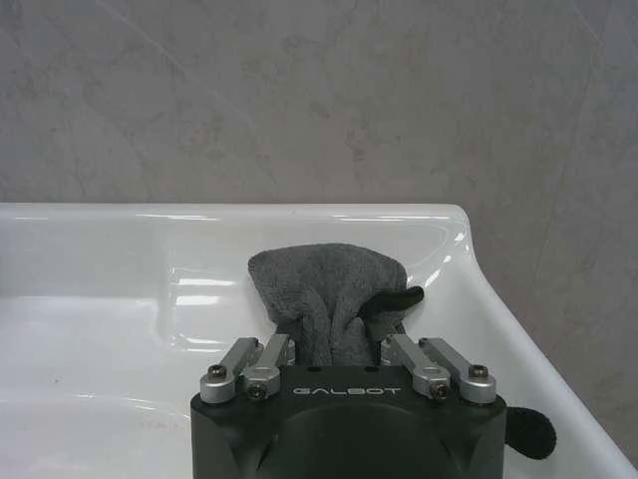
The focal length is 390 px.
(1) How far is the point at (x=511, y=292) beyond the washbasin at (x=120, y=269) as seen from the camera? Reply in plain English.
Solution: Relative to the camera, the point at (x=511, y=292) is deeper than the washbasin at (x=120, y=269) by 0.048m.
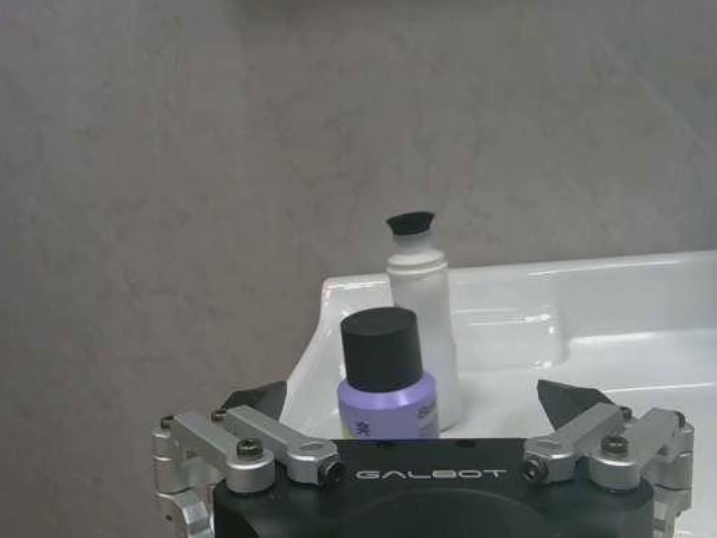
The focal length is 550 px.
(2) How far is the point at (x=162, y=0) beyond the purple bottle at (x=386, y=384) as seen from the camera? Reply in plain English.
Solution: Relative to the camera, the point at (x=162, y=0) is deeper than the purple bottle at (x=386, y=384) by 0.259m.
